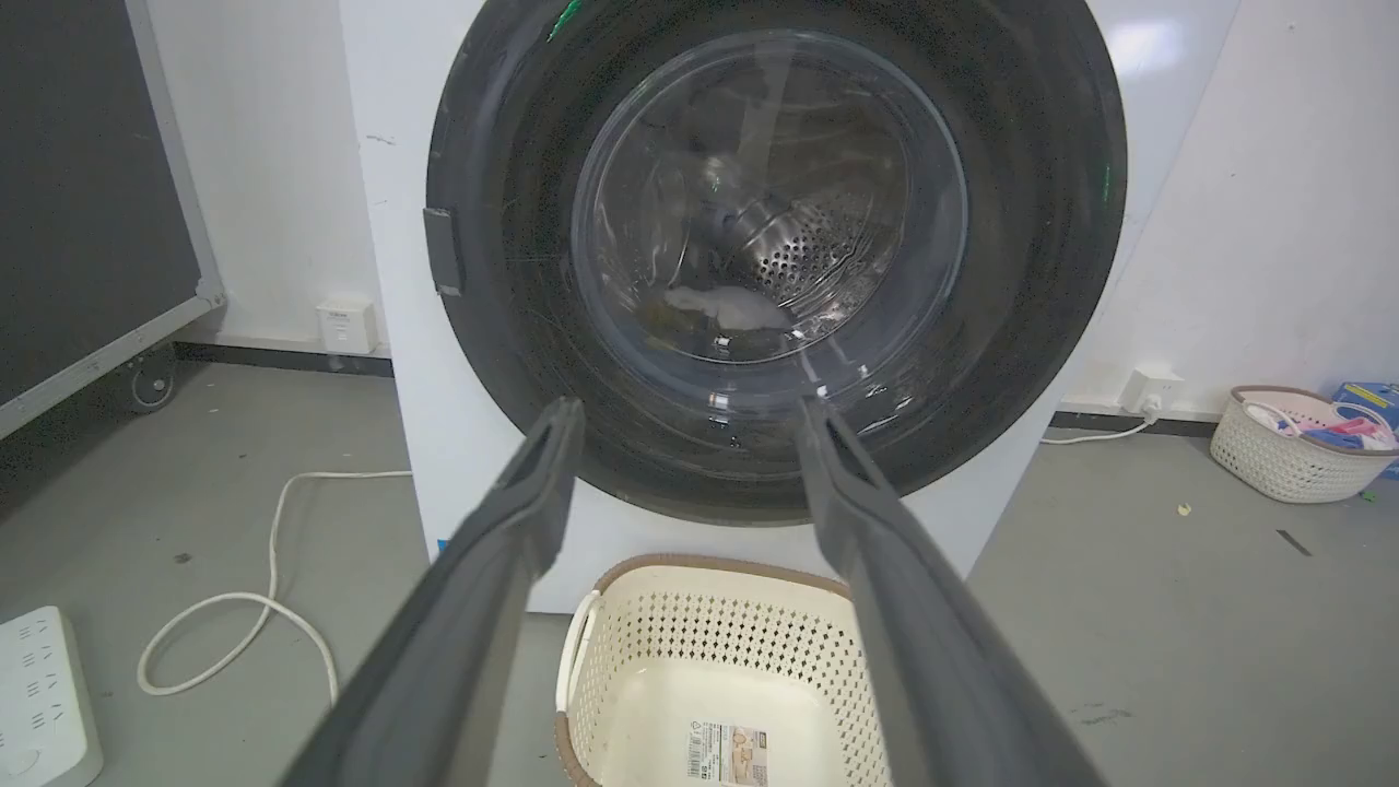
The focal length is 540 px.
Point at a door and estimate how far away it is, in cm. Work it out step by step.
Location: (503, 362)
Opposite edges: (430, 266), (1112, 266)
Size in the image = 1112 − 430 = 682 px
Actual size ≈ 48.9 cm
Distance from the camera = focal length × actual size / size in the image = 540 × 48.9 / 682 = 38.7 cm
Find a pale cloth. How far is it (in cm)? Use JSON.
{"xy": [727, 309], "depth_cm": 48.5}
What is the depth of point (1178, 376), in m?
1.12
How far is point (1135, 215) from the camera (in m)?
0.41
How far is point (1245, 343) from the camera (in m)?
1.08
